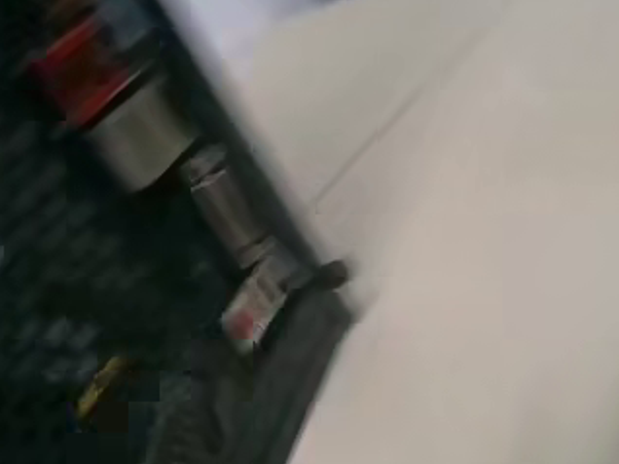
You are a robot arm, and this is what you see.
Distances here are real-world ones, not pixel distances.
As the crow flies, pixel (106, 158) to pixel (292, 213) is 7.6 cm.
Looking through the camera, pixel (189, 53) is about 21.9 cm away.
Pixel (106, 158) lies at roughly 19.3 cm from the camera.
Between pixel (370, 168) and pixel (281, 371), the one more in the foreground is pixel (281, 371).
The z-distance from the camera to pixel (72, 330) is 17.7 cm.
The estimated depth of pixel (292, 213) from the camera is 25.4 cm.
